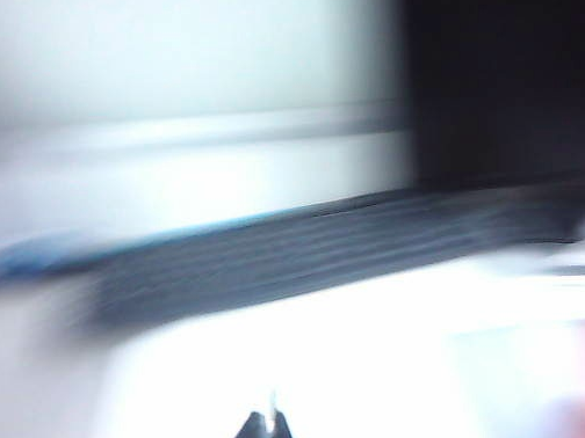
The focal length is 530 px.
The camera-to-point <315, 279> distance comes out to 49.1 cm.
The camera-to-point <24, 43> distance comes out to 58.3 cm.
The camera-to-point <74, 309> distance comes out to 52.1 cm.
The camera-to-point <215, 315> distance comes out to 48.9 cm.
